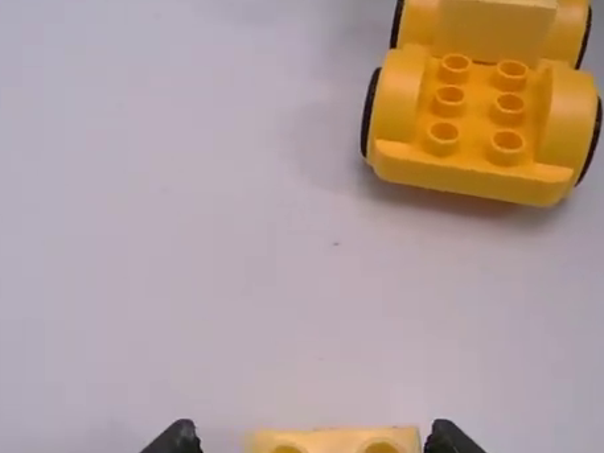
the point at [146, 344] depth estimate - 13cm
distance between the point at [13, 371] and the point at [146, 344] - 3cm
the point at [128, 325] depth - 13cm
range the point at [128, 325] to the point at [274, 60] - 12cm
